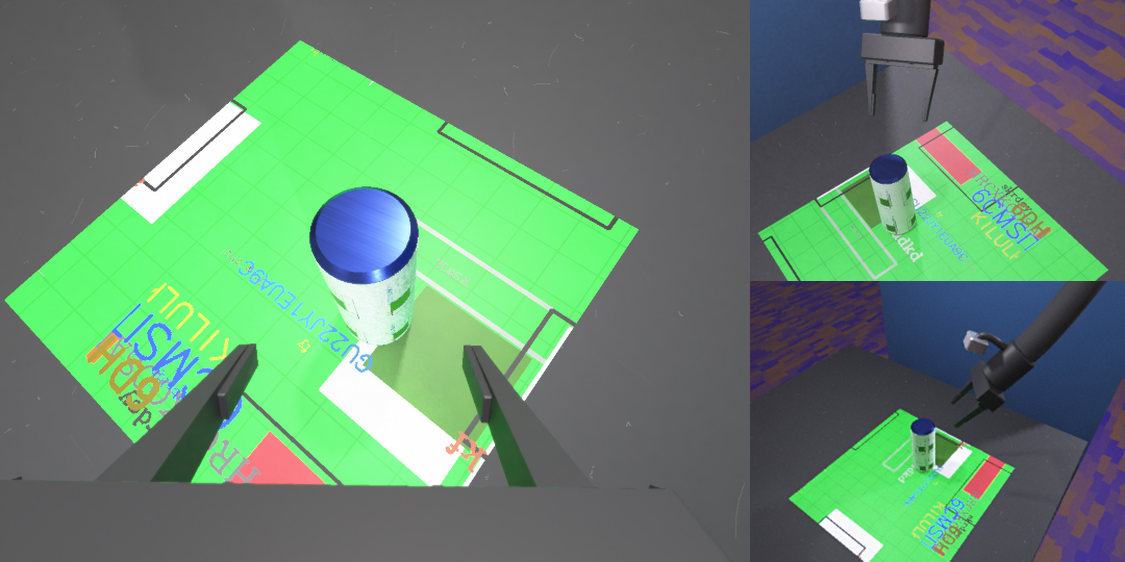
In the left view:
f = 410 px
distance from camera to the spot at pixel (446,158) (centimeters): 37.0
estimated 3D distance, the spot at pixel (601,295) to the can near (368,261) (centimeters): 21.6
depth reading for the spot at pixel (434,229) (centimeters): 34.4
Euclidean the spot at pixel (455,441)–the spot at pixel (692,277) (centimeters): 22.1
depth reading for the can near (368,261) (centimeters): 18.9
true distance the spot at pixel (718,277) to the spot at pixel (434,229) (centimeters): 21.7
the spot at pixel (455,441)/the spot at pixel (591,174) closer to camera: spot at pixel (455,441)
3D distance between the spot at pixel (446,158) and the spot at pixel (591,174) (centimeters): 12.4
